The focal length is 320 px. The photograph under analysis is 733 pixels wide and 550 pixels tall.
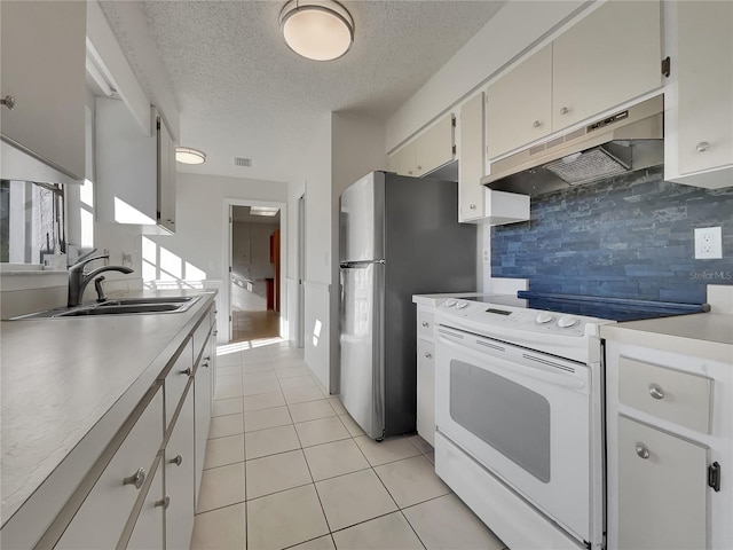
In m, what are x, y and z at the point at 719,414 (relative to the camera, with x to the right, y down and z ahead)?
(0.81, 0.32, 0.73)

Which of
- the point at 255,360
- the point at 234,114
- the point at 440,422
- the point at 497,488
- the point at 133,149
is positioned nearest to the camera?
the point at 497,488

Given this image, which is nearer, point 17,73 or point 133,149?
point 17,73

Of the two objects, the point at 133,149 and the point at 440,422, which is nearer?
the point at 440,422

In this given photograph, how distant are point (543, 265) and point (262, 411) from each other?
2235 mm

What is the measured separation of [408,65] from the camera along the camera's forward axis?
226 centimetres

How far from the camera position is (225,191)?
15.6ft

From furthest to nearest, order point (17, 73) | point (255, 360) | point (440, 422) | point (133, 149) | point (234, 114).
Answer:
point (255, 360), point (234, 114), point (133, 149), point (440, 422), point (17, 73)

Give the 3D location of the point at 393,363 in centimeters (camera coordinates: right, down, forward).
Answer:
(17, 57, 206)

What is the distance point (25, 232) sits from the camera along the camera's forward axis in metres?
1.41

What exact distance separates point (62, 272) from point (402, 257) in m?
1.78

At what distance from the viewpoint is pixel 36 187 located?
1.50 m

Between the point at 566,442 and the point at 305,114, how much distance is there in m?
3.04

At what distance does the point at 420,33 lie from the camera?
6.42 feet

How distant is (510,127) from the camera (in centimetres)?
166

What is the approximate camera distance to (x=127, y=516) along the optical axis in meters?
0.55

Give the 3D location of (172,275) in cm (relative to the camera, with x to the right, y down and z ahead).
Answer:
(-274, 1, 448)

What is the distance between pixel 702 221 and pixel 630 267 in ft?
0.98

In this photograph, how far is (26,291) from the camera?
1.28m

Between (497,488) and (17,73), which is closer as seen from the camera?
(17,73)

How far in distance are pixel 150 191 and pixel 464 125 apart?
2.06 metres

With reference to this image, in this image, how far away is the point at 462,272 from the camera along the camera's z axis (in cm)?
222

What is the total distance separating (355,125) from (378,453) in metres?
2.71
